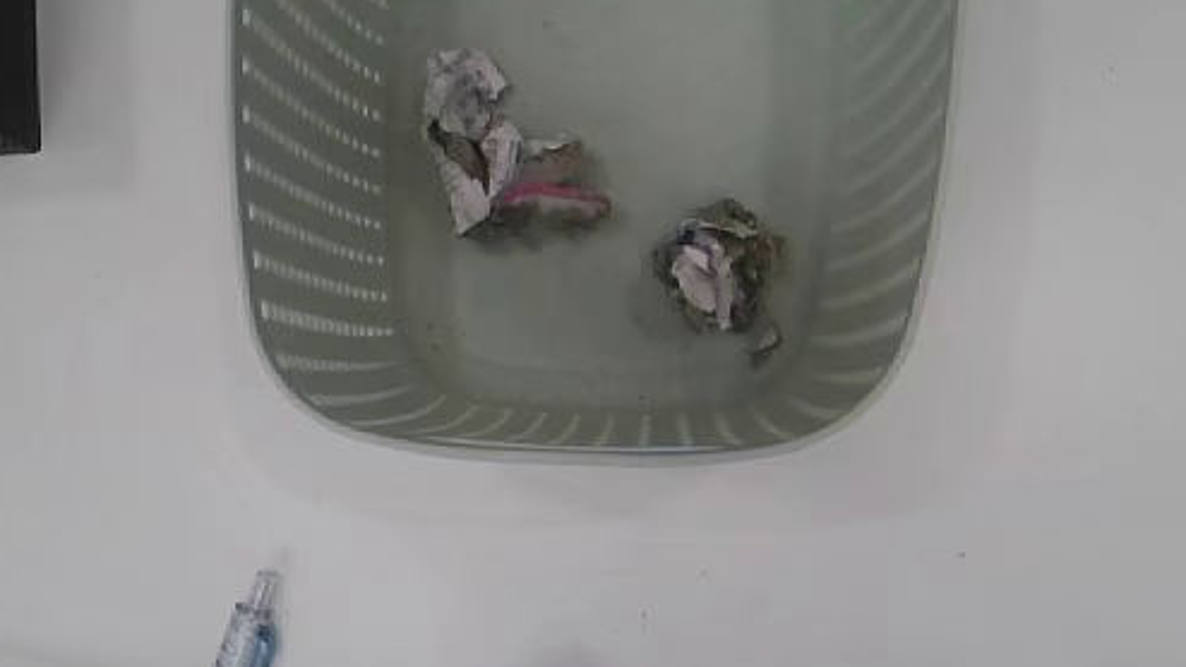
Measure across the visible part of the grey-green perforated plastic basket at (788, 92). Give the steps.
Physical size: about 15.3 cm
Edges: (241, 213), (932, 213)
Size in the image = 932 - 241 = 691 px
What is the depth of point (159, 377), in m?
0.37
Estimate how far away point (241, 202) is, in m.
0.27
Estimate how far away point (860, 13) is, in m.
0.32
